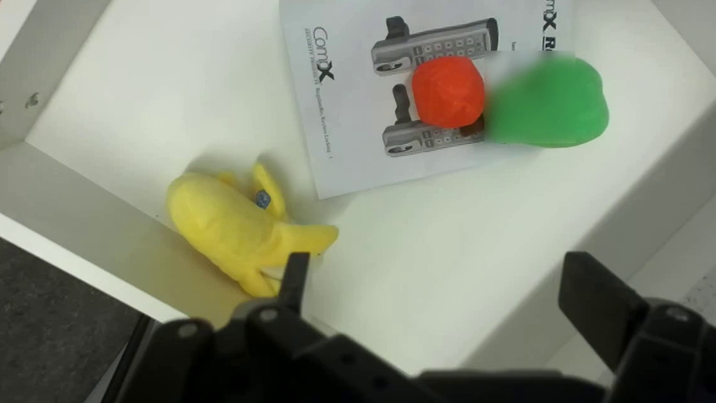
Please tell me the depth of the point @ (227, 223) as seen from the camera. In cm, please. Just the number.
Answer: 31.9
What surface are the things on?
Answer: The white bottom of a drawer or box
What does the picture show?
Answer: A black gripper is over a white drawer or box holding a yellow plush toy, a printed sheet of paper, and a red and a green object.
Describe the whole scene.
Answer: A white, open drawer or box is seen from above, with black gripper fingers at the bottom of the view. A yellow soft toy lies on the left, and a printed sheet showing keypad devices lies near the top. A rounded red object and a larger green one are on or beside the sheet.
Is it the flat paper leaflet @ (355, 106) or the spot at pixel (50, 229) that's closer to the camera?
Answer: spot at pixel (50, 229)
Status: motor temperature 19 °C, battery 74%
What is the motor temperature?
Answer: 19 °C
